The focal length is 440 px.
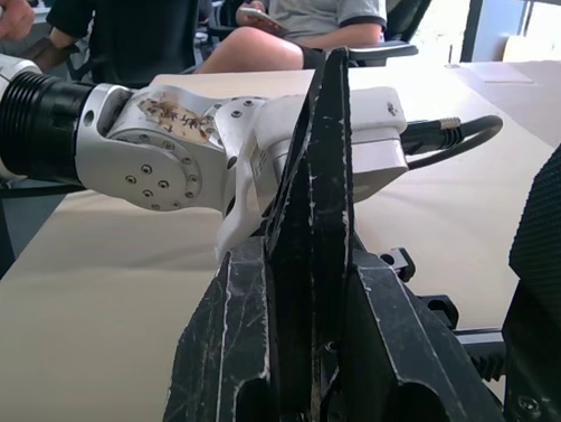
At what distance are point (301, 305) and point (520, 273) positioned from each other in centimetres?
4.7

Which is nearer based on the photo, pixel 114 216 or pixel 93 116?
pixel 93 116

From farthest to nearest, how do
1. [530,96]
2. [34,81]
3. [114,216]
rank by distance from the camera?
[530,96], [114,216], [34,81]

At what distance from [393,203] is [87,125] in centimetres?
19.3

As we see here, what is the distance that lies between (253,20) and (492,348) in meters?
1.346

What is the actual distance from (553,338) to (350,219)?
48mm

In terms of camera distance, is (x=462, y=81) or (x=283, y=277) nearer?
(x=283, y=277)

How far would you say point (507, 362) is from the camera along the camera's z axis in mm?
98

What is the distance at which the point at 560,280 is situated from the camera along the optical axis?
0.084 metres

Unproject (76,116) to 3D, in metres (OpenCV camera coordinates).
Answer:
(-0.101, -0.046, 0.215)

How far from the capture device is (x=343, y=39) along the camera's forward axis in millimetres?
1233

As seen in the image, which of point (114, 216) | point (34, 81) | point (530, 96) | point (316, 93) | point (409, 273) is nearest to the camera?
point (316, 93)

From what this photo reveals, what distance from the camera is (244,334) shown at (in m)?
0.062

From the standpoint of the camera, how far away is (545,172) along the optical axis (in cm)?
8.6

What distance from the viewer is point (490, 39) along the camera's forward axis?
143.0 cm

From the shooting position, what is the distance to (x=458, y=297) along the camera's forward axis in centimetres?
21.7

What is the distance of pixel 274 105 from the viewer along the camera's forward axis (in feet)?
0.526

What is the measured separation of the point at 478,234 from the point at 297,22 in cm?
125.0

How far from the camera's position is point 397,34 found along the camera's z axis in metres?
1.326

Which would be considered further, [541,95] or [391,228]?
[541,95]

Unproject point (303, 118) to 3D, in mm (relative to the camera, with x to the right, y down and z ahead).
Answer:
(5, -19, 91)

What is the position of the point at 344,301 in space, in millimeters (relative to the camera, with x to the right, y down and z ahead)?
(12, 17, 81)

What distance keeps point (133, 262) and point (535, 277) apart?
0.700 feet
